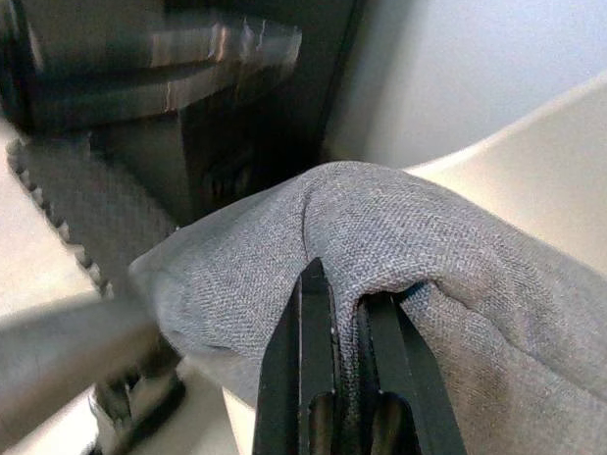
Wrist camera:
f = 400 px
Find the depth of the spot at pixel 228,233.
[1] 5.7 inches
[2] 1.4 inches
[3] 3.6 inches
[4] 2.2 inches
1
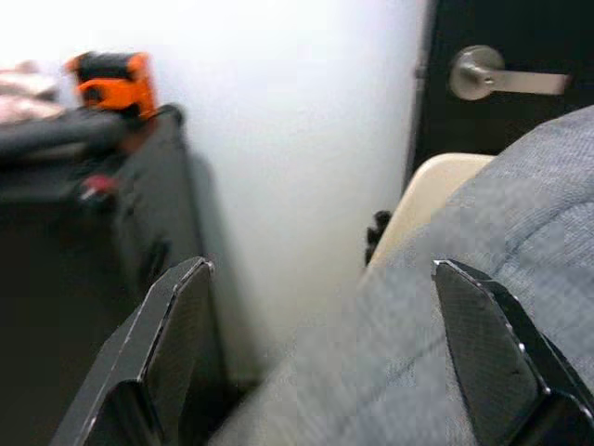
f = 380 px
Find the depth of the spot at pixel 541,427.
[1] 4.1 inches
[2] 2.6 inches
2
